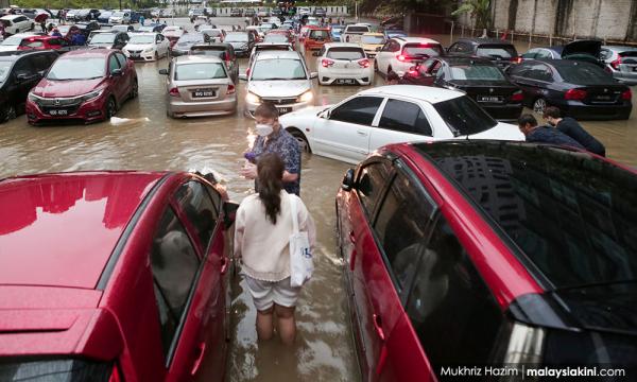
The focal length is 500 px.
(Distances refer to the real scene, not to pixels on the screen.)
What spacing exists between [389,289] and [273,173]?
1.12 m

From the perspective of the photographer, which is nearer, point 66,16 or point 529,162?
point 529,162

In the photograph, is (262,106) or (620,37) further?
(620,37)

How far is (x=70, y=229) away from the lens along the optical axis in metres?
2.40

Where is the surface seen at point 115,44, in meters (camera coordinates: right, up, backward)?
(-10.52, 7.61, -25.80)

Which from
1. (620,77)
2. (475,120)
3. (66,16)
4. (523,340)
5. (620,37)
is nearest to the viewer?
(523,340)

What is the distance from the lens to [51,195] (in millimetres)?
2834

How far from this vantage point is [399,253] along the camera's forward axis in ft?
9.37

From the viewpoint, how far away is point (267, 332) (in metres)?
3.95

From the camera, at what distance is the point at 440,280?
2225mm

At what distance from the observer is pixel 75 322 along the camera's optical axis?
5.52ft

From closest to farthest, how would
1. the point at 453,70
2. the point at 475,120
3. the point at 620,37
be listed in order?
the point at 475,120
the point at 453,70
the point at 620,37

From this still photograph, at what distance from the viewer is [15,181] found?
10.3 feet

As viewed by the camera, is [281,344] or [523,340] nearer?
[523,340]

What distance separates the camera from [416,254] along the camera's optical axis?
8.39 feet

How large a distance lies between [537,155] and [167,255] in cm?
228

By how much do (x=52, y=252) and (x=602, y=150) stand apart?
6.55 m

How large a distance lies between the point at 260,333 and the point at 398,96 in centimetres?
489

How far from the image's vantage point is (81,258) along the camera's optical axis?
211 cm

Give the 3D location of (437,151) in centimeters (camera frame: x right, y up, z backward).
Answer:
(79, 26, -330)

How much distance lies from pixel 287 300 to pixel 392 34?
91.0 feet

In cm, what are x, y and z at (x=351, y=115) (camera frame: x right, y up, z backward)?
(57, 129, -845)

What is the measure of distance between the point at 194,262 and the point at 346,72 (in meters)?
15.0
